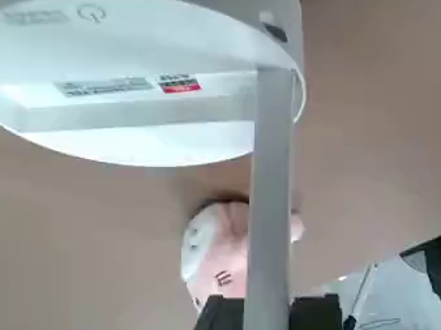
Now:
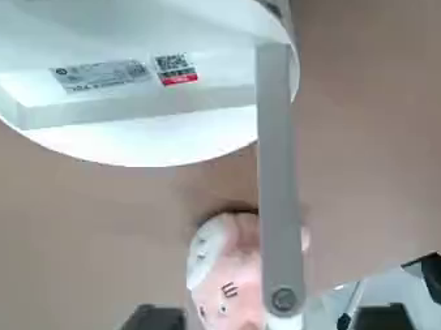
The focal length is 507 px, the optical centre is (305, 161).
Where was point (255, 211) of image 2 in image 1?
[247, 201]
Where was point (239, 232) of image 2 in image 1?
[230, 222]
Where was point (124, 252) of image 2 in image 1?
[120, 245]
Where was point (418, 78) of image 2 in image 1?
[399, 61]
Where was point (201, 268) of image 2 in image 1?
[195, 257]
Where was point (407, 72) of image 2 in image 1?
[388, 55]
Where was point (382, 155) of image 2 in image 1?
[370, 141]
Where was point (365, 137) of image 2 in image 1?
[351, 122]
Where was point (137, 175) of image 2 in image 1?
[128, 166]
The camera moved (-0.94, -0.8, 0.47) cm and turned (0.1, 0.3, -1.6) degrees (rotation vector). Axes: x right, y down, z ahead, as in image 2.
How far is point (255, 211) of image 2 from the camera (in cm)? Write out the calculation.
In image 1: (247, 201)
Lens distortion: small
Corrected for the turn = (247, 201) rotated by (-0.1, -0.3, 1.6) degrees = (243, 200)
Parallax in x = 243 - 255 = -12 px
Pixels from centre = 243 - 305 = -62 px
Depth = (focal length * move right - pixels from centre * move ahead) / parallax = (507 * (-0.94) - (-62) * 0.47) / (-12) = (-476.58 - (-29.14)) / (-12) = -447.44 / (-12) = 37.3 cm
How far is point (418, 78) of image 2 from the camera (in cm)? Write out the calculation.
In image 1: (399, 61)
Lens distortion: small
Corrected for the turn = (399, 61) rotated by (-0.1, -0.3, 1.6) degrees = (399, 65)
Parallax in x = 399 - 418 = -19 px
Pixels from centre = 399 - 305 = 94 px
Depth = (focal length * move right - pixels from centre * move ahead) / parallax = (507 * (-0.94) - 94 * 0.47) / (-19) = (-476.58 - 44.18) / (-19) = -520.76 / (-19) = 27.4 cm
